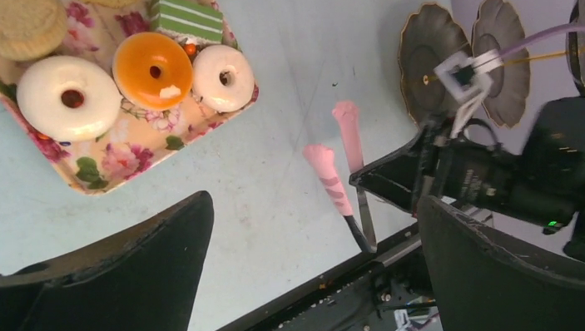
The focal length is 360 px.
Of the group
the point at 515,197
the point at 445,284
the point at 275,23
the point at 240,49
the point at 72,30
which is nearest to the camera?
the point at 445,284

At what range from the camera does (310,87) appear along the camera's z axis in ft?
1.582

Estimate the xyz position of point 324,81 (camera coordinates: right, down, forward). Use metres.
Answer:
(0.045, -0.117, 0.497)

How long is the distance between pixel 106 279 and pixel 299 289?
0.429m

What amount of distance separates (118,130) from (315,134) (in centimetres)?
24.1

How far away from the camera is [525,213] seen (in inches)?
11.75

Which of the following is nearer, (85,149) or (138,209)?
(85,149)

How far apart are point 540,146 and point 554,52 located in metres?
0.501

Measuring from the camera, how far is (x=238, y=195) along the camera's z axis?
16.48 inches

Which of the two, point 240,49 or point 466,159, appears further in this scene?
point 240,49

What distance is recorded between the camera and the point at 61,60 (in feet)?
0.956

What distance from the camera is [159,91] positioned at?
1.087 ft

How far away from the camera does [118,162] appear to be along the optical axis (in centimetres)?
34.3

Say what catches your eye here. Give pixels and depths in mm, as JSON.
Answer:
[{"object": "tray", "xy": [86, 185], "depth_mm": 325}, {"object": "green striped cake slice", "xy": [185, 17], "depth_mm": 351}]

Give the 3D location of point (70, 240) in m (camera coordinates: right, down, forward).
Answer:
(-0.192, 0.065, 0.324)

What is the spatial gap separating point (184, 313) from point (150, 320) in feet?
0.083

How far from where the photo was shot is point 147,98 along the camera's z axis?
0.327 m

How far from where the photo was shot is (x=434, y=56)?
646mm
